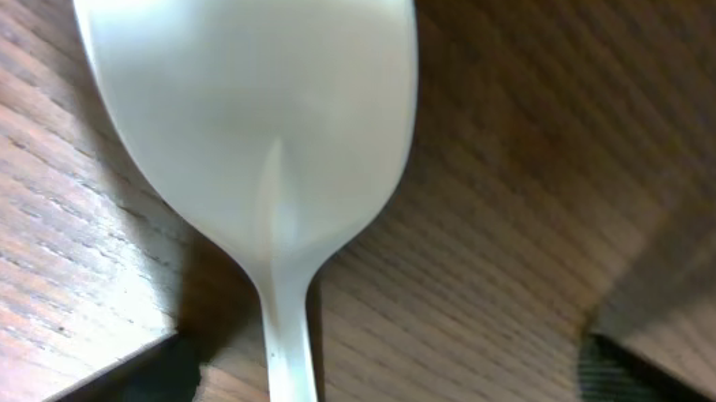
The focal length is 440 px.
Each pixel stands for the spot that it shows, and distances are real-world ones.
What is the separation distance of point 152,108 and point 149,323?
5.5 centimetres

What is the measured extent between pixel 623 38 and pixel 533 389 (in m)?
0.083

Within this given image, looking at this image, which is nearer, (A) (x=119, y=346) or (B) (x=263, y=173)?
(B) (x=263, y=173)

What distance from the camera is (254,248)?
0.069 meters

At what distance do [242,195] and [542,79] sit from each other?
0.151 feet

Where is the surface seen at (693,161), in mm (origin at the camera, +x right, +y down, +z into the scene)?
(55, -7, 69)

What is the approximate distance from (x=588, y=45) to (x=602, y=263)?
43mm

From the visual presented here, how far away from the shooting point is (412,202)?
7.5cm

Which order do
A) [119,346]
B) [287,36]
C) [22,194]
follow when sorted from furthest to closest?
[119,346] > [22,194] > [287,36]

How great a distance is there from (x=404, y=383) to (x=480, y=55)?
3.04 inches

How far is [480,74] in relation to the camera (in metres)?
0.062

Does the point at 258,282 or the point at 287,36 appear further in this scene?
the point at 258,282

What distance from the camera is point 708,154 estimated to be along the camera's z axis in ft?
0.224

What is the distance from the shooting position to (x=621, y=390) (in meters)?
0.075

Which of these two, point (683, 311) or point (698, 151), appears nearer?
point (698, 151)

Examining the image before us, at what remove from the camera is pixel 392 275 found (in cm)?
8.5

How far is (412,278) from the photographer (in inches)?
3.34

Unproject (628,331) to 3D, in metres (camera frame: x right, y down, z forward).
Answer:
(0.059, 0.029, 0.093)

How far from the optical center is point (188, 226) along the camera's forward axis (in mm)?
79

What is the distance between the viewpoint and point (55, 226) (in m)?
0.080

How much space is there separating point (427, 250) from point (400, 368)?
0.036m

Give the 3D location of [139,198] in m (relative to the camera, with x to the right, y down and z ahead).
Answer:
(-0.036, 0.000, 0.076)

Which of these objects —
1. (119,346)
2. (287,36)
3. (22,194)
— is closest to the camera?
(287,36)
